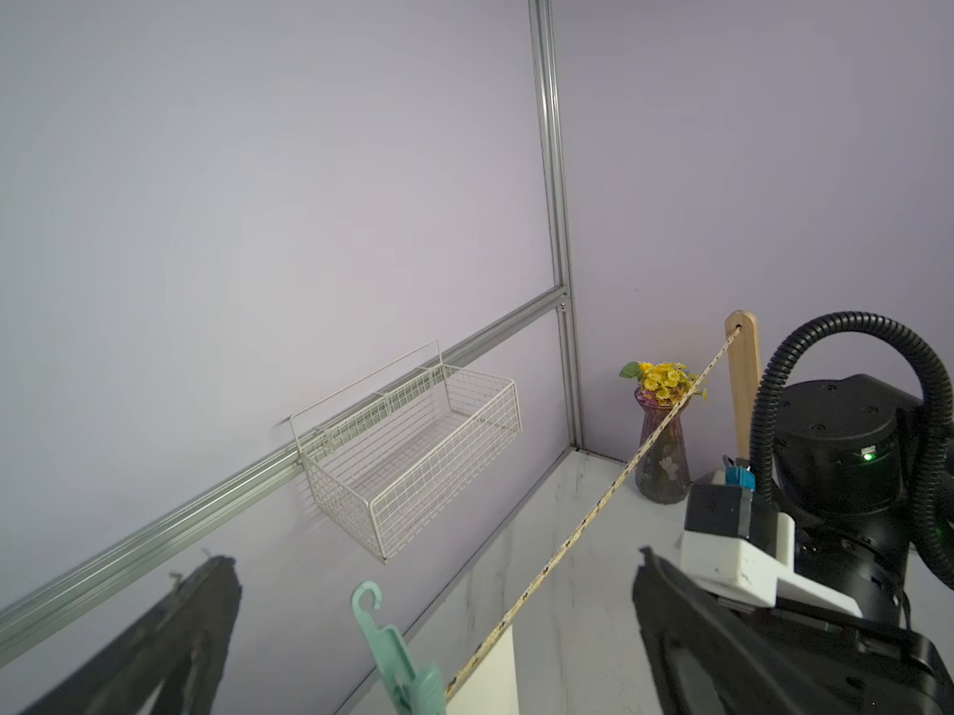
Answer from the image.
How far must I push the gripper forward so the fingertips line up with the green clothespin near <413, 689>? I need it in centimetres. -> 2.4 centimetres more.
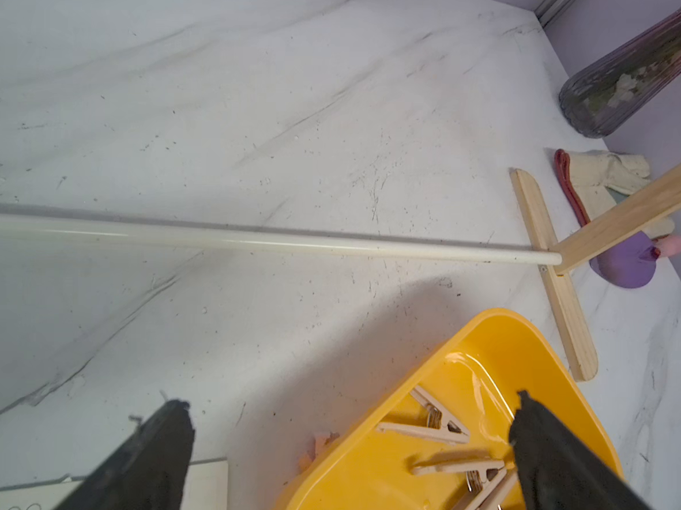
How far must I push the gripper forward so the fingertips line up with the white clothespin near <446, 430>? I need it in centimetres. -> 12.2 centimetres more.
